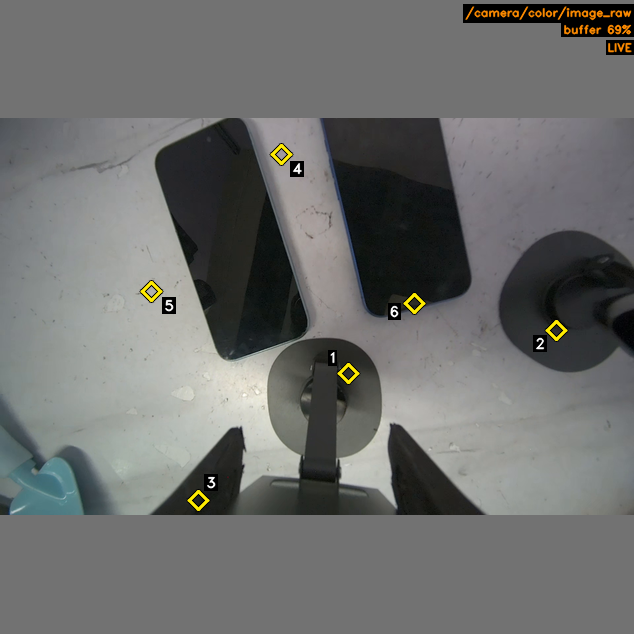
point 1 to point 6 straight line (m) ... 0.064
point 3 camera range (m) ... 0.061
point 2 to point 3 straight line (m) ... 0.213
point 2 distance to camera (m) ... 0.147
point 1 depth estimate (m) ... 0.159
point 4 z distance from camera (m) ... 0.158
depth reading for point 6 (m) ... 0.149
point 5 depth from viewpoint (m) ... 0.170
